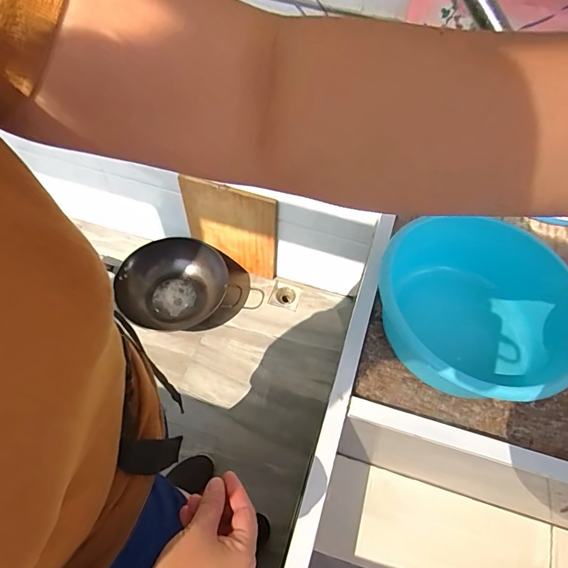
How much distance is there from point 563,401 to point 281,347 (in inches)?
35.56

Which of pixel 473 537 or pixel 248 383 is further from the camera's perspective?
pixel 248 383

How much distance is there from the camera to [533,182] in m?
0.164

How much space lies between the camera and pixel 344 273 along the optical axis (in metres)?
1.406

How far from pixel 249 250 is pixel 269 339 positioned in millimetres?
306

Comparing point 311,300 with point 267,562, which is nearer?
point 267,562

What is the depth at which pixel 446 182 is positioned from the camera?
0.183 metres

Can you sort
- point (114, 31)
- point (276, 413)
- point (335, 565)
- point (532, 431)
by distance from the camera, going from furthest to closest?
1. point (276, 413)
2. point (335, 565)
3. point (532, 431)
4. point (114, 31)

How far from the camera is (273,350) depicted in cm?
138.8

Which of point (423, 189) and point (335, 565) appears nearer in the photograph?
point (423, 189)

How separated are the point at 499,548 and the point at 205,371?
909 mm

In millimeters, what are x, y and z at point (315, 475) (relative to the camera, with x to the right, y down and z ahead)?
(38, 238, 513)

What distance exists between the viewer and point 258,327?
142.5 cm

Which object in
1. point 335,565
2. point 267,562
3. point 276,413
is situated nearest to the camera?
point 335,565

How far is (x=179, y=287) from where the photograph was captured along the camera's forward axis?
146.5cm

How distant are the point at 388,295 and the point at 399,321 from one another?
0.123ft

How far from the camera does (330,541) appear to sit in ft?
2.220

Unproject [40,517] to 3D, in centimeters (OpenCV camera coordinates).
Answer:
(-11.6, 11.2, 20.2)

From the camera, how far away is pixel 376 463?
71.2 centimetres

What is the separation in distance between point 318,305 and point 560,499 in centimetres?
98.1

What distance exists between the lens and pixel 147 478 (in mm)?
399

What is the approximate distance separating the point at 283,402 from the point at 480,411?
2.565 ft

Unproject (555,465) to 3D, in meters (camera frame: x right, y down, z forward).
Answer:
(0.349, 0.234, 0.522)
